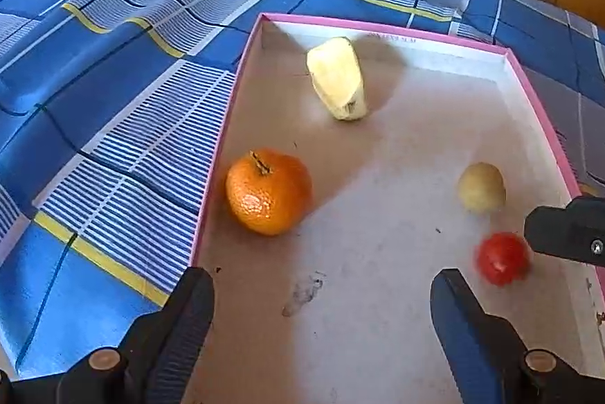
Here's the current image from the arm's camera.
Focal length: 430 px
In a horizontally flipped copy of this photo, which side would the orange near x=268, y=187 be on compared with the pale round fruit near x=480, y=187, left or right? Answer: right
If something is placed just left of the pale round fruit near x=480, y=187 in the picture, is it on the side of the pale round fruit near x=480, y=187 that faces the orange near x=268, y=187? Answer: yes
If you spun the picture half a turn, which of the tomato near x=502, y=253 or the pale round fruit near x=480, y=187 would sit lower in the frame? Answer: the pale round fruit
